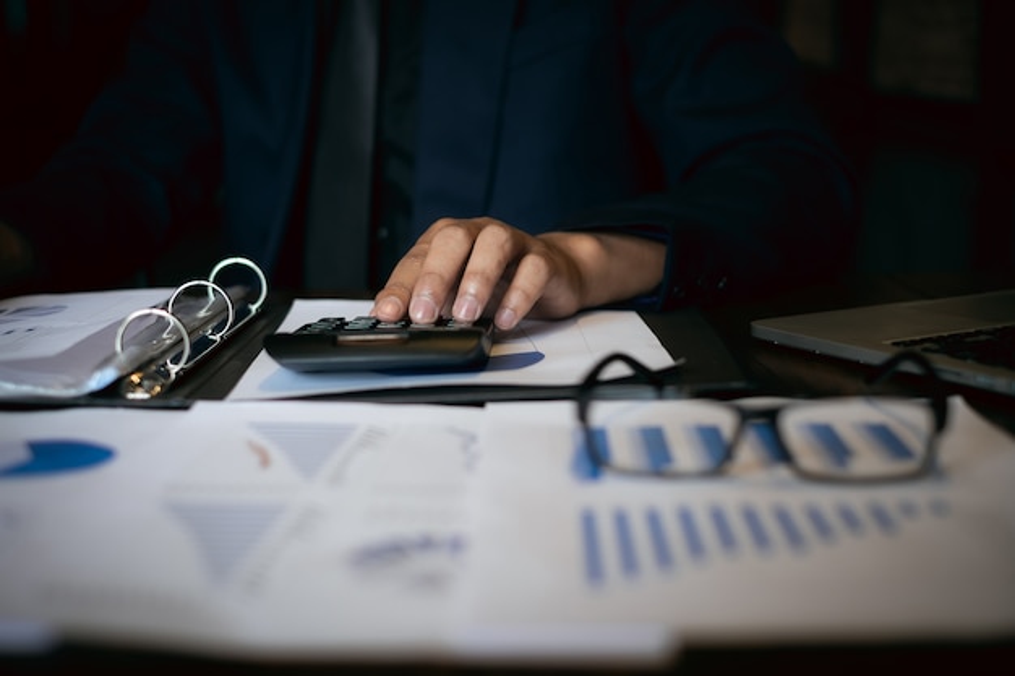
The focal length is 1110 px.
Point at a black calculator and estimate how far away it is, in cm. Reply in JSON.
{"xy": [381, 346], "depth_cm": 57.5}
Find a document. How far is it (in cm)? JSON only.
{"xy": [505, 363], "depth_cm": 61.4}
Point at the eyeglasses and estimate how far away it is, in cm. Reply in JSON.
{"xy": [772, 427], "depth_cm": 48.3}
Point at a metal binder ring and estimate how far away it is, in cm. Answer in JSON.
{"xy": [171, 321], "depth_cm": 63.9}
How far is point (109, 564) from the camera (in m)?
0.407
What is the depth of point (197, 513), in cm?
43.9
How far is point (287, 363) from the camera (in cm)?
57.5
